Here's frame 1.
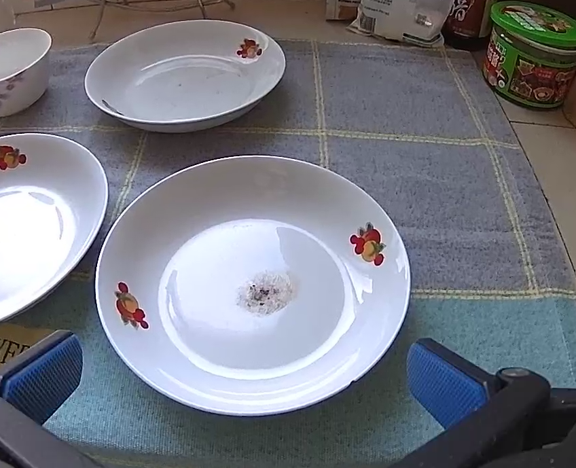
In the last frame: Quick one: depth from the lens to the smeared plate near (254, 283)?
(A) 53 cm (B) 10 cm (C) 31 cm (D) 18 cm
(C) 31 cm
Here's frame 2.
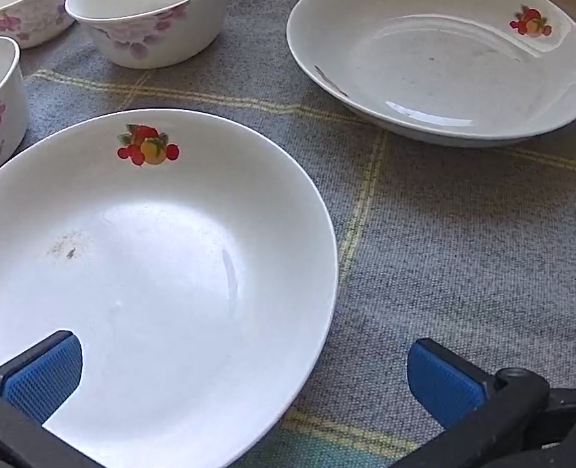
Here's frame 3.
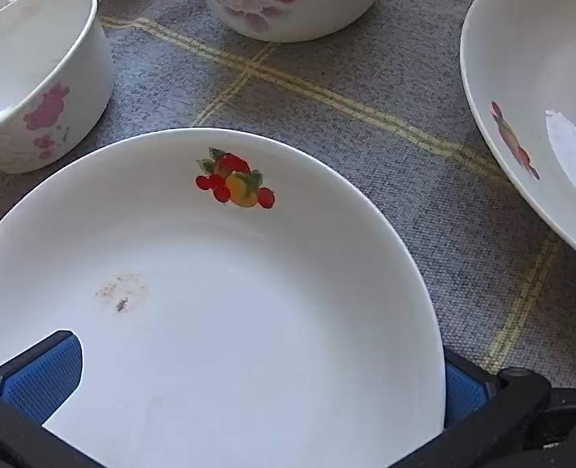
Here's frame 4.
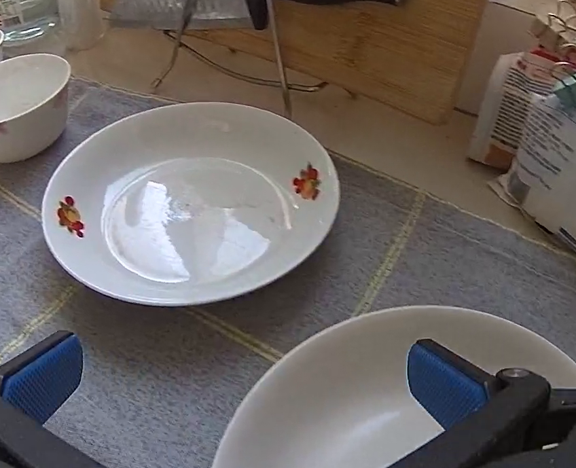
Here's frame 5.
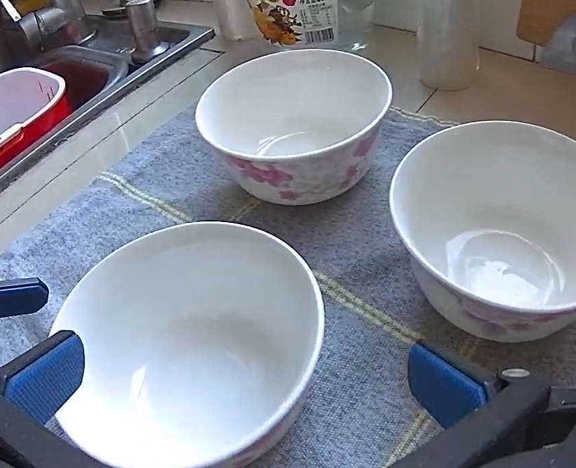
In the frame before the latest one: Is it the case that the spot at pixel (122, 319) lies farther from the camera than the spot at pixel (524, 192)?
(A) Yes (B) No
(B) No
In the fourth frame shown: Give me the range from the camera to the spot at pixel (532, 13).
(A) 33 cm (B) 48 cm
(A) 33 cm
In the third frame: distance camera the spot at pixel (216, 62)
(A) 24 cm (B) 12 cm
(A) 24 cm
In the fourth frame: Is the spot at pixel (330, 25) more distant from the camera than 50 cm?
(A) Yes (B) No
(B) No
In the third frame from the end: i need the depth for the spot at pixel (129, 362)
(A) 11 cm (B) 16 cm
(B) 16 cm
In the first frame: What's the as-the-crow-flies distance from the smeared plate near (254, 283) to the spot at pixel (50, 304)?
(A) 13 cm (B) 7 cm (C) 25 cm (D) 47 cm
(A) 13 cm
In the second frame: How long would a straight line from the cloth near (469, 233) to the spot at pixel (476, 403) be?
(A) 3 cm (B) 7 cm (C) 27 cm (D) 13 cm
(D) 13 cm
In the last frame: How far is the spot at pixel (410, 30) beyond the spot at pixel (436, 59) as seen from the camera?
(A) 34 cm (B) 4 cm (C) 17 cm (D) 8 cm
(D) 8 cm
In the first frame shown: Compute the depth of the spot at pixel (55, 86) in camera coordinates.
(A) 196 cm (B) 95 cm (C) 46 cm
(C) 46 cm
